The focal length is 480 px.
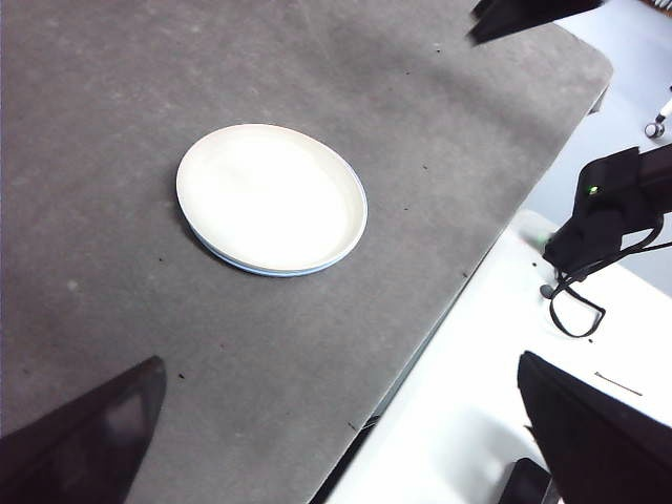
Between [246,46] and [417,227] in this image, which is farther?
[246,46]

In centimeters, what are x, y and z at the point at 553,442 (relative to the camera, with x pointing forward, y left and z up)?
(10.4, -4.5, -4.1)

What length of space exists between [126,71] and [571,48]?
0.749 meters

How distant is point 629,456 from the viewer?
0.080 m

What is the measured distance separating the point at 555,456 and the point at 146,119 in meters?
0.580

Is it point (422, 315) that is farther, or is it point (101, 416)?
point (422, 315)

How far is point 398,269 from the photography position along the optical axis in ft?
1.758

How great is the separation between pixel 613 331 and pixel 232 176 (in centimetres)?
46.8

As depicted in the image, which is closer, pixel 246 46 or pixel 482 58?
pixel 246 46

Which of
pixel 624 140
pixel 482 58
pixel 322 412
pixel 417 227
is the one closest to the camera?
pixel 322 412

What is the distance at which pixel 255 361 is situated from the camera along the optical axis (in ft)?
1.455

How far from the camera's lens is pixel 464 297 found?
0.532 m

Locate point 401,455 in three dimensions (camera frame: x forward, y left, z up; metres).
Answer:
(0.429, -0.052, -0.182)

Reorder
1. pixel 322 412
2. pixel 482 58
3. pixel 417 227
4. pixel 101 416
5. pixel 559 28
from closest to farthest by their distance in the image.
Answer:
pixel 101 416 < pixel 322 412 < pixel 417 227 < pixel 482 58 < pixel 559 28

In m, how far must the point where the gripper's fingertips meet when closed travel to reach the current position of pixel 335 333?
0.357

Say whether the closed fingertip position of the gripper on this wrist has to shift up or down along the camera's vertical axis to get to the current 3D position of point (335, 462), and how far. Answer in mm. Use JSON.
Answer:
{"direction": "down", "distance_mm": 152}

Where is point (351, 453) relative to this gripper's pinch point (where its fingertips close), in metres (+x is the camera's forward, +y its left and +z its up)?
(0.305, -0.005, -0.150)

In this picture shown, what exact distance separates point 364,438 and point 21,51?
604 millimetres

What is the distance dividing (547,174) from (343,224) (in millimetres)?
347

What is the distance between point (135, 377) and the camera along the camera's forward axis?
0.108 meters

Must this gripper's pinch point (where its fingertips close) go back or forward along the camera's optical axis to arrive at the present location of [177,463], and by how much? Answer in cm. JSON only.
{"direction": "forward", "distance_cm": 26.4}

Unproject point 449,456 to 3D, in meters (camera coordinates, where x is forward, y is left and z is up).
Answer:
(0.437, -0.096, -0.186)

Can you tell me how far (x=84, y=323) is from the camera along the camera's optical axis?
0.427m

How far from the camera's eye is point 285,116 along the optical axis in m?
0.624

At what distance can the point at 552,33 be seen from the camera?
2.897 ft

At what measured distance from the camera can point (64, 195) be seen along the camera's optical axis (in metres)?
0.492

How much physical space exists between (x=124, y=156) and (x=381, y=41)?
17.31 inches
